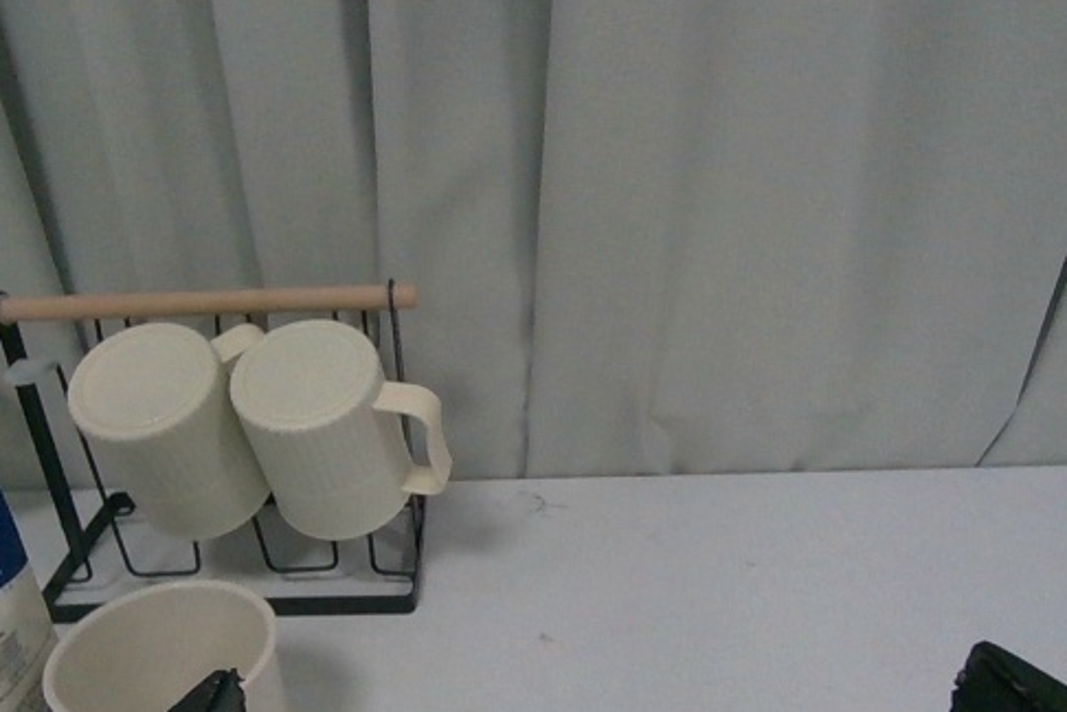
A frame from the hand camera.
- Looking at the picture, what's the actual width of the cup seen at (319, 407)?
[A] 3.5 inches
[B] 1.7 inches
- [A]
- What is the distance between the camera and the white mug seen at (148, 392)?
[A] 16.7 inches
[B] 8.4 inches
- [A]
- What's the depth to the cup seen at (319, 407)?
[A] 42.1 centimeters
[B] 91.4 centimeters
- [A]
